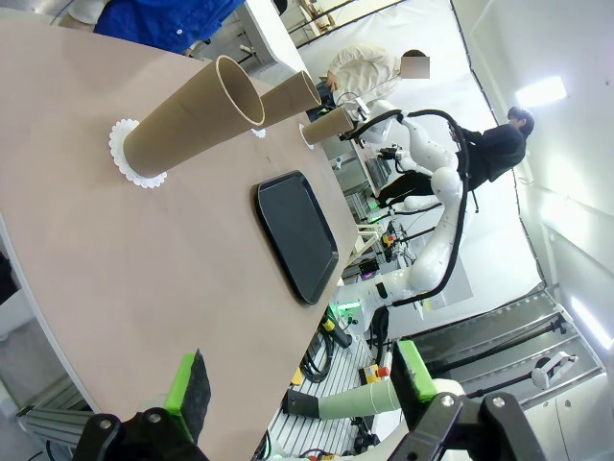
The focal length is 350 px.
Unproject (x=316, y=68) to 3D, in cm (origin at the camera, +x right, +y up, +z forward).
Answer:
(10.3, 154.6, 300.4)

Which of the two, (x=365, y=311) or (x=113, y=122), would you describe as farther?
(x=365, y=311)

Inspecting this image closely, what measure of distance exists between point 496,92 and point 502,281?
7.384ft

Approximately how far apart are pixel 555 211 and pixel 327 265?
3.68 metres

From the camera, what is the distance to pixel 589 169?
227.6 cm

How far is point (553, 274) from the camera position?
3738 mm

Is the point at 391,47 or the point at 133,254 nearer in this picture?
the point at 133,254

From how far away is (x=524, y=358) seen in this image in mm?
3101

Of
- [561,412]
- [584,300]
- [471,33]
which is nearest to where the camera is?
[561,412]

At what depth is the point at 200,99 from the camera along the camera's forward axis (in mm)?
312

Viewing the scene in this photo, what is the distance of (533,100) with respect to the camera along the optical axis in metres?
2.77

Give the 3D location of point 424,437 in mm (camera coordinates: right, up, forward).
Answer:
(31, -53, 76)

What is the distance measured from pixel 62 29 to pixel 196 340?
430mm

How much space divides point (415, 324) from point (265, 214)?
3.38m

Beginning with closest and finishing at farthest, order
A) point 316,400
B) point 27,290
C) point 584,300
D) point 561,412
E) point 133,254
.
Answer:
1. point 27,290
2. point 133,254
3. point 316,400
4. point 561,412
5. point 584,300

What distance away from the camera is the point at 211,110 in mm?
315

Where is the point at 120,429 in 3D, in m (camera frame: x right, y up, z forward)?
(-0.054, -0.057, 0.080)

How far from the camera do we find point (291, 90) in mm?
685

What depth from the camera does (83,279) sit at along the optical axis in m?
0.27

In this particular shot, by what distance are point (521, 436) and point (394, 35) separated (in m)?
3.35

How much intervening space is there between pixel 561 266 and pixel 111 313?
15.114 feet

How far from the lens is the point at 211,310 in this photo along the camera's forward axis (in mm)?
426

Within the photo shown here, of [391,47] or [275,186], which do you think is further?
[391,47]
